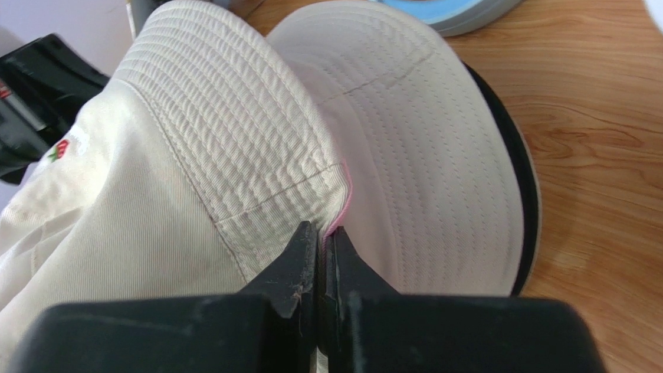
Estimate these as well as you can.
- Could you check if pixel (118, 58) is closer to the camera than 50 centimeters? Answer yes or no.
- No.
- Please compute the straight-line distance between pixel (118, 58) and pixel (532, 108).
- ~79.0 centimeters.
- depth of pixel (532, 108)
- ~28.5 centimeters.
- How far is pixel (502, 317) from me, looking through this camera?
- ~3.3 centimeters.
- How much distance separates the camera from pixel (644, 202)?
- ~22.7 centimeters.
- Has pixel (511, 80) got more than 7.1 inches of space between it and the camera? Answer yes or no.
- Yes.
